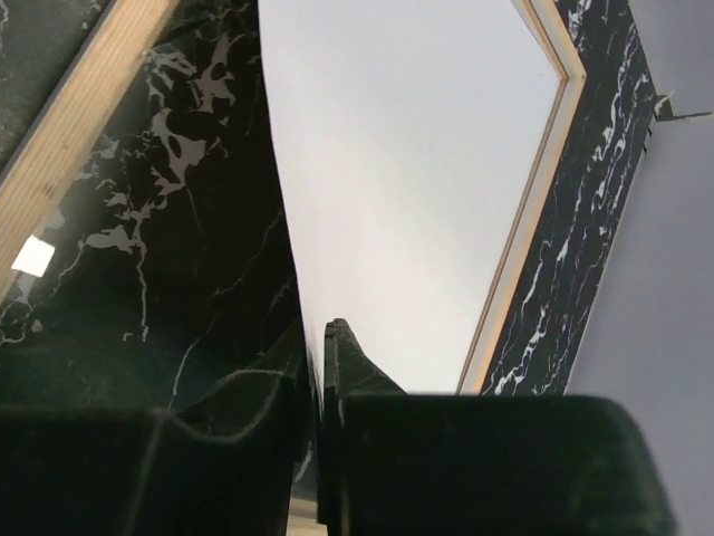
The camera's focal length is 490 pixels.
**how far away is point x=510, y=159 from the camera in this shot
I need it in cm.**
About 39.8cm from the camera.

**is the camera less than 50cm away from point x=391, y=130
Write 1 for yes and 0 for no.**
1

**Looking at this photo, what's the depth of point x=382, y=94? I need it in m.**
It's 0.293m away.

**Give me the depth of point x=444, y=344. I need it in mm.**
361mm.

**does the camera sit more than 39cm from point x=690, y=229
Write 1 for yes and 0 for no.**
1

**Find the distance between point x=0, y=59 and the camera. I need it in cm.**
Depth: 16.9cm.

